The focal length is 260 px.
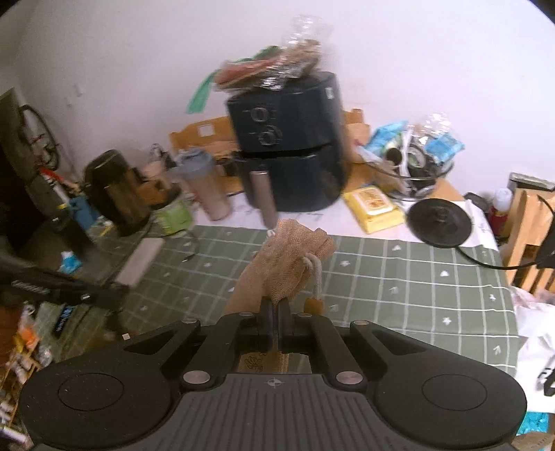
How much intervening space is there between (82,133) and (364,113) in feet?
5.797

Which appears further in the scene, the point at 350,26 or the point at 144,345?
the point at 350,26

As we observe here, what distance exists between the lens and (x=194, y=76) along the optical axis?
0.852 metres

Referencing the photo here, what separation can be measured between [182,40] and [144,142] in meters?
0.597

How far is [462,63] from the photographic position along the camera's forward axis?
1.473ft

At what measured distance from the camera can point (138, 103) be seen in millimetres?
1026

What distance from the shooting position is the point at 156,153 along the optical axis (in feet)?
2.934

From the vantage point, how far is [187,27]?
69.8 centimetres

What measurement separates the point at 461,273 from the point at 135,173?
0.962m

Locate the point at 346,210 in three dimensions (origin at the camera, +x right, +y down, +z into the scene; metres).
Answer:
(0.168, -0.071, 0.581)

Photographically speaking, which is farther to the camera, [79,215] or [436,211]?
[79,215]

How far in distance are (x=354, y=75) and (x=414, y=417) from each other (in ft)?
2.710

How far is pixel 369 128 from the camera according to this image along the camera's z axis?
665 mm

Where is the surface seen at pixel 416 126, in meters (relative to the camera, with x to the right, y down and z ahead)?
(0.361, -0.289, 0.540)

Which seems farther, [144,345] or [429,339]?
[429,339]

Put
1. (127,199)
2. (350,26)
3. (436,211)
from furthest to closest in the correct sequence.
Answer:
1. (127,199)
2. (350,26)
3. (436,211)

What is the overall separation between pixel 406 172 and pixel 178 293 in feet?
1.758

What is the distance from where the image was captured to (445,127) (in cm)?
49.9

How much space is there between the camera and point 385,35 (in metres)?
0.505

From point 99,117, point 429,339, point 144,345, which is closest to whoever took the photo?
point 144,345

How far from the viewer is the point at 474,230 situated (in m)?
0.427

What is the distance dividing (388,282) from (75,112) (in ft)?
6.566

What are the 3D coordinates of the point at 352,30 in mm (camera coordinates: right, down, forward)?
(225, -599, 534)
